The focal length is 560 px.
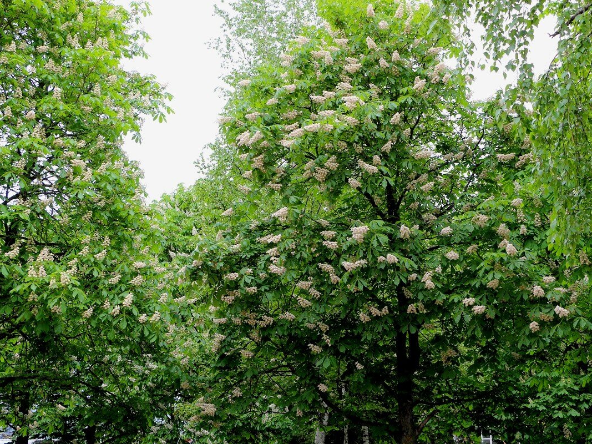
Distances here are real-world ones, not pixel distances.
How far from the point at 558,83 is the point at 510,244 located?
8.09 ft

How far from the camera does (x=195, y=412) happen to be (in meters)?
10.5

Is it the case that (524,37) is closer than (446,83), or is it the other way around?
(524,37)

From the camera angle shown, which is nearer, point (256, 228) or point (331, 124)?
point (331, 124)

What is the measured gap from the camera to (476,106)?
34.8ft

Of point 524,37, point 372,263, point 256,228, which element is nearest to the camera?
point 524,37

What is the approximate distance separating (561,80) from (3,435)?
22.6 m

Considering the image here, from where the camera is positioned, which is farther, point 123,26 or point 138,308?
point 123,26

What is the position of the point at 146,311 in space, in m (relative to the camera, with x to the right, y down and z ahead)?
(-2.33, 1.39, 8.75)

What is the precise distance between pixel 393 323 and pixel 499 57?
4710 millimetres

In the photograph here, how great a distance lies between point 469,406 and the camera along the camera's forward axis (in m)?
10.4

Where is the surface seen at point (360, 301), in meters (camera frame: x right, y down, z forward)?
(1.01, 1.23, 8.66)

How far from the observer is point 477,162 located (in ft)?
32.4

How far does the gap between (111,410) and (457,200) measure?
7158mm

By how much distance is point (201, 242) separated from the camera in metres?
9.01

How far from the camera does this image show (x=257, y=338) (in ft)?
30.5

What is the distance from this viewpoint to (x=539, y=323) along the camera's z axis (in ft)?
24.8

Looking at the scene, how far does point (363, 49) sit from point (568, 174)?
5725 millimetres

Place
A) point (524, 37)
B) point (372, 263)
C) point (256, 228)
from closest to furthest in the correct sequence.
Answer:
point (524, 37) < point (372, 263) < point (256, 228)

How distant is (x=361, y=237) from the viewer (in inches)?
318

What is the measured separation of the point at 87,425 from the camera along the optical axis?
40.5 ft

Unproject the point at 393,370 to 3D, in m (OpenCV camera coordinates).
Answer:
(1.82, 2.78, 10.42)

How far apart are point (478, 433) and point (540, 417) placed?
231 cm
